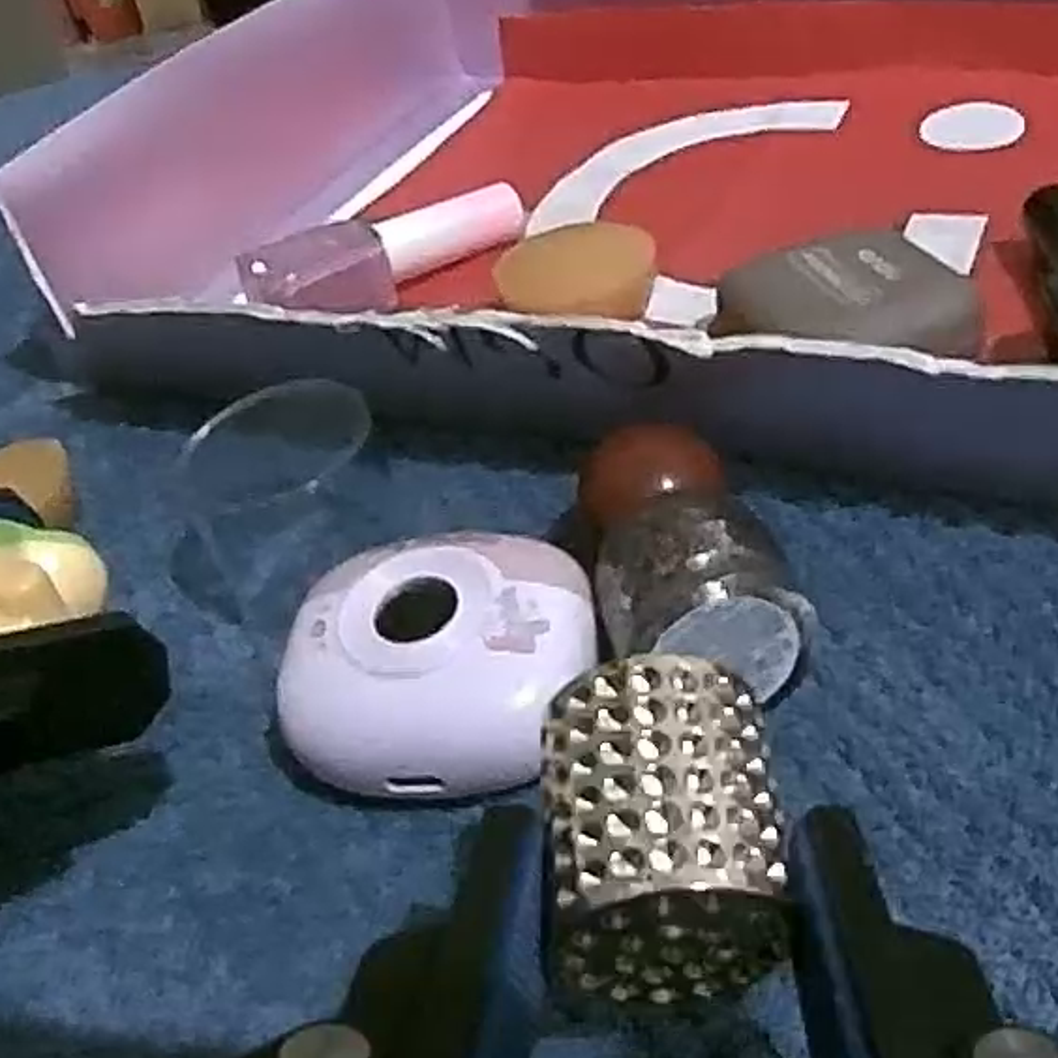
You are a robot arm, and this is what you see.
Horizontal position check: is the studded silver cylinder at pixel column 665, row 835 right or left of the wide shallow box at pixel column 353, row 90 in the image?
right

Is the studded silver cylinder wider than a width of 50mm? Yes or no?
no

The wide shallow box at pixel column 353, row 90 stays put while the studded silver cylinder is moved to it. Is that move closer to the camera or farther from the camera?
farther

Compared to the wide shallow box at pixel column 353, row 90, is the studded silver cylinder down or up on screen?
down

